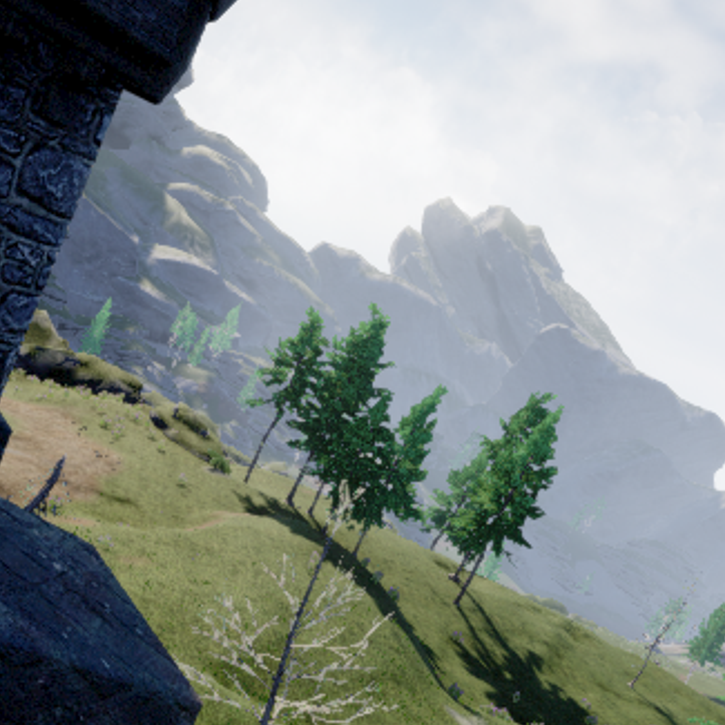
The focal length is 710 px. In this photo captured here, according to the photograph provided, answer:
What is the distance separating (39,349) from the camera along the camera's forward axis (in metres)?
54.2

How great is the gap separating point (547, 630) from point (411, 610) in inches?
459

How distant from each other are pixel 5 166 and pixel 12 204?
0.47 m

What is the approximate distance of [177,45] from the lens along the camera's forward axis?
8.80 meters

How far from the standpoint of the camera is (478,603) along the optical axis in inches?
1782

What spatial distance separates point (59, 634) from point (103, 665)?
0.76 ft

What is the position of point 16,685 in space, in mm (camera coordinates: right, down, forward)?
(-1283, 1197, 2557)

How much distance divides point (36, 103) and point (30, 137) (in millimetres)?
390

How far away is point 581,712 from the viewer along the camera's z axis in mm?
38145

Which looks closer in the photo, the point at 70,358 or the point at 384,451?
the point at 384,451

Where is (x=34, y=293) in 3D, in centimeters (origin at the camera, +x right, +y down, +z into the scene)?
(-439, -91, 932)

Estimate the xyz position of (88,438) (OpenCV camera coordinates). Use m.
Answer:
(-16.34, 4.52, 41.40)

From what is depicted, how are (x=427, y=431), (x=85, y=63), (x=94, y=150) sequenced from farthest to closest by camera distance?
(x=427, y=431) → (x=94, y=150) → (x=85, y=63)

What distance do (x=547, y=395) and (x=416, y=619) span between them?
16.6m

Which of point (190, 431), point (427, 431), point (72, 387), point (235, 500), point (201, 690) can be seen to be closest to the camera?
point (201, 690)

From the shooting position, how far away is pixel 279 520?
37.9 meters

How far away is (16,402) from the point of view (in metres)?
44.4

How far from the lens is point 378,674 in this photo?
27354 mm

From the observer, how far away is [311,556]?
33.8 m

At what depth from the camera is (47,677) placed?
264cm

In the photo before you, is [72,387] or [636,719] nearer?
[636,719]

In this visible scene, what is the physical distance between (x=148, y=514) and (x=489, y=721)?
1824 cm

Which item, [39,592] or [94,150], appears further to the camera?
[94,150]
